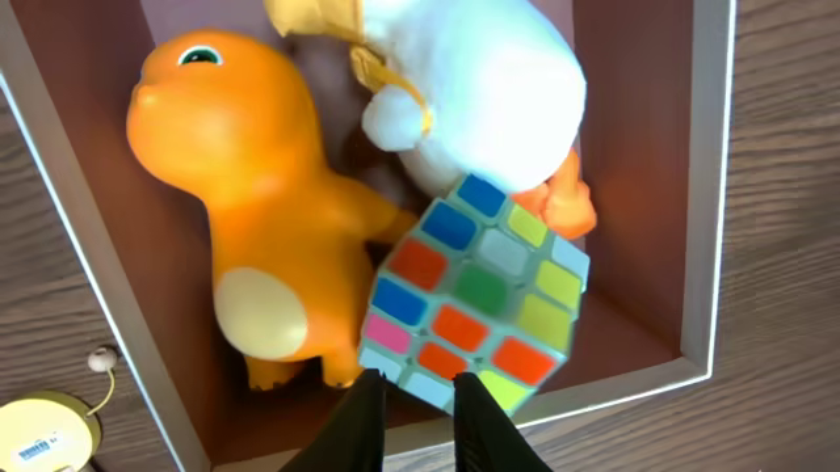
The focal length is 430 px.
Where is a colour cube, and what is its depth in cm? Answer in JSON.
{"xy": [474, 308], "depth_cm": 13.2}
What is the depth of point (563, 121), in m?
0.146
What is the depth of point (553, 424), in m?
0.274
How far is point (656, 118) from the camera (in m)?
0.157
